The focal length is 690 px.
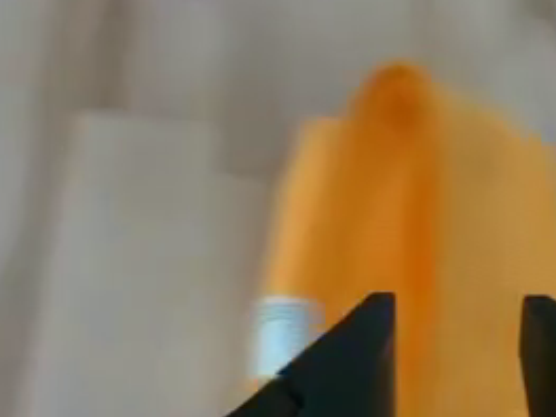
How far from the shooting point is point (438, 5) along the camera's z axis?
12.27 inches

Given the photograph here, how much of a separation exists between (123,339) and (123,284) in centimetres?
1.6

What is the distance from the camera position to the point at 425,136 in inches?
9.30

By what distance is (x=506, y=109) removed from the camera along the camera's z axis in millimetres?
280

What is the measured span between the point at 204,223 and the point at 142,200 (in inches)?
0.75

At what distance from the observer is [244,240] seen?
0.705ft

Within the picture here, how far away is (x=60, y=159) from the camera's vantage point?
0.217 m

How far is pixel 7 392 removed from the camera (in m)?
0.176

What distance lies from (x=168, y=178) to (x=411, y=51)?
0.125 m

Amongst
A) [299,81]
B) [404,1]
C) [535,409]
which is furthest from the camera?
[404,1]

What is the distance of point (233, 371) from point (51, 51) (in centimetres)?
12.4

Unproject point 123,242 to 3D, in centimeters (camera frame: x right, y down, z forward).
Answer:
(-4.3, 1.0, 20.6)

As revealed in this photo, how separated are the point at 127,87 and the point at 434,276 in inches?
4.68

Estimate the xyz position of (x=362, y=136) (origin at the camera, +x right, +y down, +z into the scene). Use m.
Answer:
(0.028, -0.024, 0.226)

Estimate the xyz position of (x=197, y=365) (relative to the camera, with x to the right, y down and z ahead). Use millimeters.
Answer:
(-20, 42, 189)

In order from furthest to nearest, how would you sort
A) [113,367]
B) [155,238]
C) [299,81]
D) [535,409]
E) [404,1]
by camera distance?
[404,1], [299,81], [155,238], [113,367], [535,409]

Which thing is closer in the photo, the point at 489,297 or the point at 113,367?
the point at 113,367

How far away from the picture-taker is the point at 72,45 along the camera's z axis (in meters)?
0.245

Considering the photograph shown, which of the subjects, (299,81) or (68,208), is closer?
(68,208)

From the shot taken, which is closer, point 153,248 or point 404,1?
point 153,248

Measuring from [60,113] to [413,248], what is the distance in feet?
0.387

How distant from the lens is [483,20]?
0.313m

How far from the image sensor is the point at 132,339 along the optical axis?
0.190 meters
